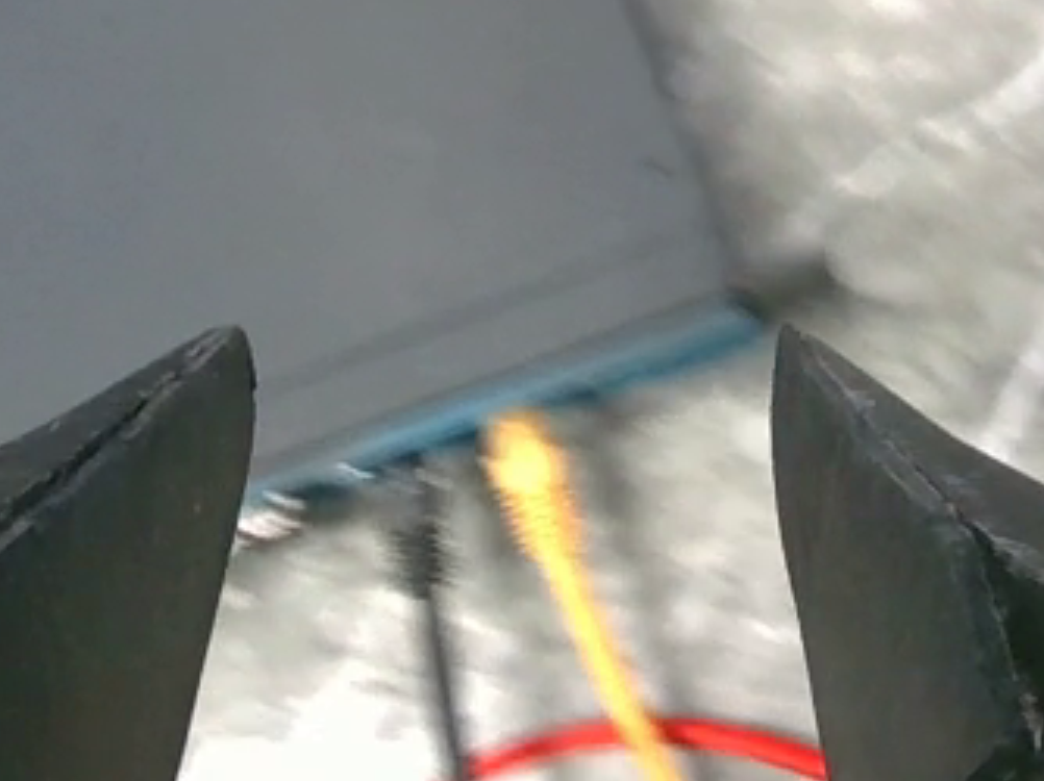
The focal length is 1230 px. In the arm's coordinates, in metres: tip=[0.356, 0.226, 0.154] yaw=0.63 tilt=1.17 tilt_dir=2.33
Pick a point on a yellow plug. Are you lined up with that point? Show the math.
Yellow plug: pixel (520, 454)
Going straight down, the gripper lands at: (721, 452)
Error right in the image ~ -0.037 m
Error up in the image ~ -0.001 m
Image right, in the arm's axes = (cos(yaw), sin(yaw)) = (cos(0.63), sin(0.63)) = (0.808, 0.589)
Image up, in the arm's axes = (-sin(yaw), cos(yaw)) = (-0.589, 0.808)
Move = error right * image right + error up * image up = -0.037 * (0.808, 0.589) + (-0.001) * (-0.589, 0.808) = (-0.029, -0.023) m
Target = tip + move = (0.356, 0.226) + (-0.029, -0.023) = (0.327, 0.203) m
Length of the move = sqrt((-0.029)**2 + (-0.023)**2) = 0.037 m
Lined up (within 0.02 m)? 0.037 >= 0.02, so no
